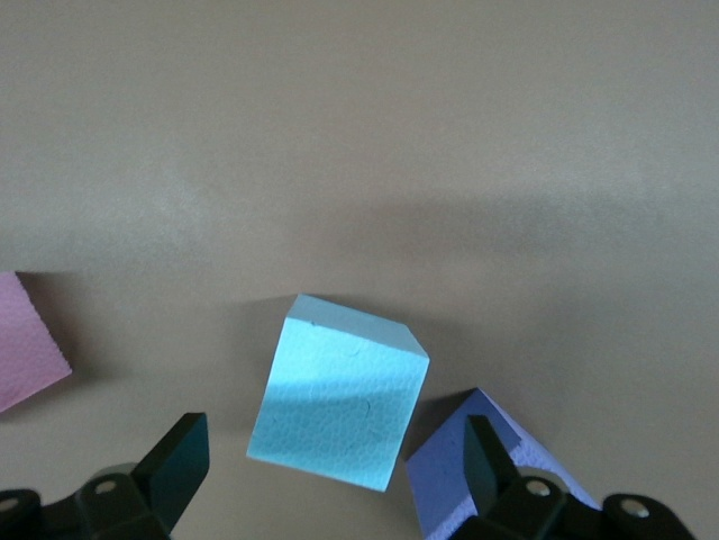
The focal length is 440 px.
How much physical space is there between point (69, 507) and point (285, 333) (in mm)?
84

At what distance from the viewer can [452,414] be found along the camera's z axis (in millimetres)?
241

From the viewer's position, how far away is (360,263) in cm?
23.0

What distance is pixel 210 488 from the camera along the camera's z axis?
0.241 meters

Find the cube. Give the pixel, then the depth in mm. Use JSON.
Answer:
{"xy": [338, 394], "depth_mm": 173}

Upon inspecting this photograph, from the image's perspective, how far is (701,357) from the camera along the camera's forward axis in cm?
24.6

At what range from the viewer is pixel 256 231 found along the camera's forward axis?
225mm

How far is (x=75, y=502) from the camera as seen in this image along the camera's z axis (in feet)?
0.329

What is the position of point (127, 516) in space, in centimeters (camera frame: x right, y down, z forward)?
(-5.0, 5.1, 9.1)

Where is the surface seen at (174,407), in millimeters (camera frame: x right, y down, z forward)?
(-102, 72, 234)

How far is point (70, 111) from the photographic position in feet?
0.699

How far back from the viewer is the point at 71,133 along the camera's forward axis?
214 millimetres

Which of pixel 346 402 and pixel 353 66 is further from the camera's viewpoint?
pixel 353 66

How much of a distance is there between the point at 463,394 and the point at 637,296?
0.364ft

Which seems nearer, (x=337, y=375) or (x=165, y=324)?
(x=337, y=375)

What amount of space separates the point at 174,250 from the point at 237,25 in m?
0.116

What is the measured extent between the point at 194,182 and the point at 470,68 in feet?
0.497
